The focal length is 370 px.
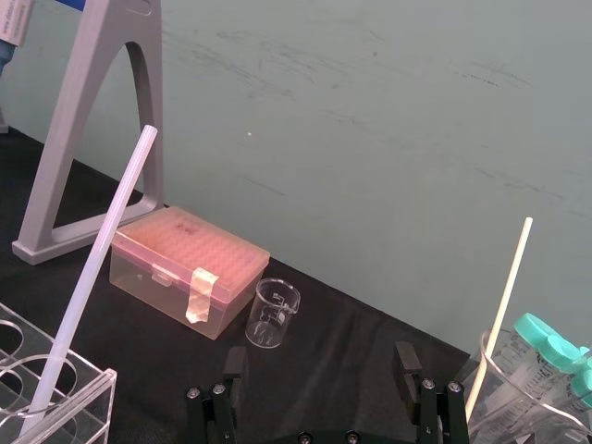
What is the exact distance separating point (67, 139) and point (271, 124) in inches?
17.34

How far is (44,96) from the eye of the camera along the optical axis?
0.829 metres

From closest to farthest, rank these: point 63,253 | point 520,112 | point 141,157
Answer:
1. point 141,157
2. point 63,253
3. point 520,112

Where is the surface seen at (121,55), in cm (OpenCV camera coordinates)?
(-35.8, -34.8, 72.7)

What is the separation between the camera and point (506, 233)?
621 mm

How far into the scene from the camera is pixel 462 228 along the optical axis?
0.642 meters

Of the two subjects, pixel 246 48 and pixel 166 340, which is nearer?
pixel 166 340

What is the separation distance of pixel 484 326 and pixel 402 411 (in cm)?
45.7

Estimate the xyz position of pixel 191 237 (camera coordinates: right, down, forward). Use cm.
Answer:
(-10.2, 0.9, 34.0)

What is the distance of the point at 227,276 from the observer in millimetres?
309

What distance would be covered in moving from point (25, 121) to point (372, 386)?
99.3 cm

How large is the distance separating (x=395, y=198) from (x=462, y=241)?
0.463 ft

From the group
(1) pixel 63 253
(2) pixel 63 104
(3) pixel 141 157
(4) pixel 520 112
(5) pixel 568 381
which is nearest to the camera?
(3) pixel 141 157

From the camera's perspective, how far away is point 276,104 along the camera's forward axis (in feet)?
2.217

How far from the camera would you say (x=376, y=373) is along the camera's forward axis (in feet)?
1.125

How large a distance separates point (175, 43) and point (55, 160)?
50.7 centimetres

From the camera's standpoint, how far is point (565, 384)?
0.251 meters

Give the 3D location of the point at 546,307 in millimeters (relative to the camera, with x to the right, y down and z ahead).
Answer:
(436, 141, 639)

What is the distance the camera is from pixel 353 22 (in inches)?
23.30

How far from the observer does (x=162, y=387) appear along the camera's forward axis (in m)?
0.258

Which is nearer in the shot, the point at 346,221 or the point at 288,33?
the point at 288,33

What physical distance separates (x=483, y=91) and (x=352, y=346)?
0.454m

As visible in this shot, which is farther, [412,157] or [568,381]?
[412,157]
